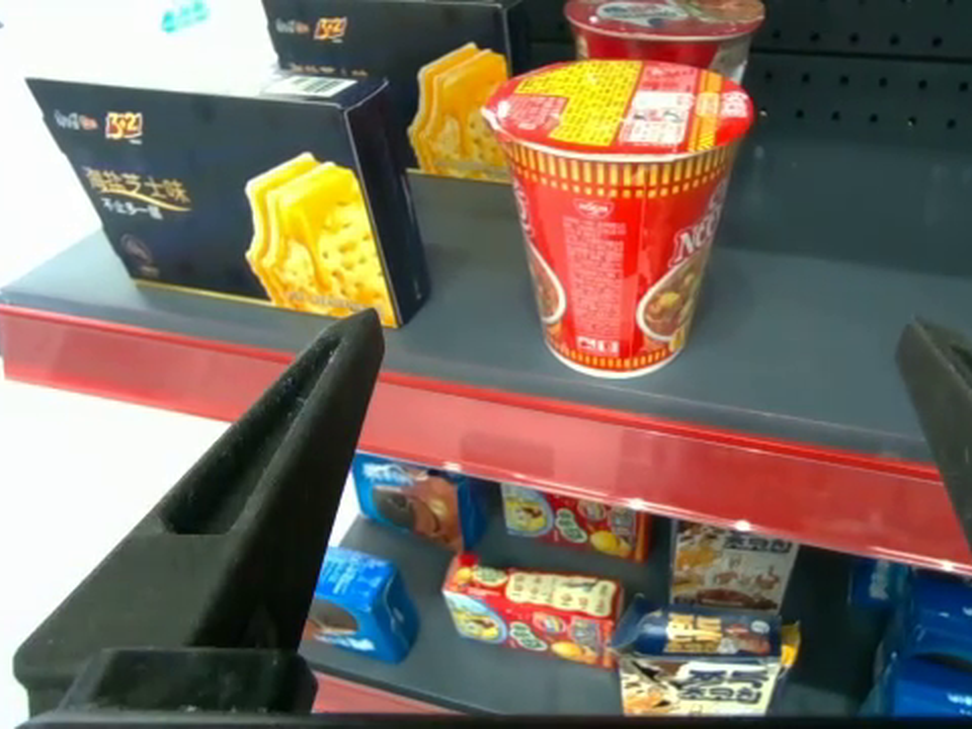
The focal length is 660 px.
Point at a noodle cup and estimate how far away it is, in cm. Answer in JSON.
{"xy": [624, 213], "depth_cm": 22.2}
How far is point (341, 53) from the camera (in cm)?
38.6
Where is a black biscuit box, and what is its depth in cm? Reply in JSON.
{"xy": [244, 193], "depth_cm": 27.9}
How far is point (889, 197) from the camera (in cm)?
38.2
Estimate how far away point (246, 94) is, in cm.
25.3
